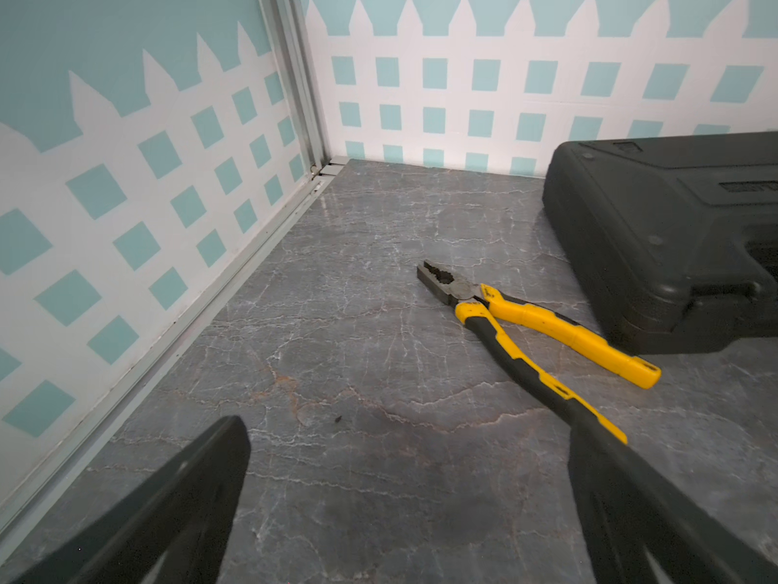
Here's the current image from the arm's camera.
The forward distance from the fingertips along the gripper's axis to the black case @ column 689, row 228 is 13.3 centimetres.
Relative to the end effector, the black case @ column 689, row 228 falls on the right.
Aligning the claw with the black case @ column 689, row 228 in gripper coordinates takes 17.9 centimetres to the right and 2.6 centimetres up.
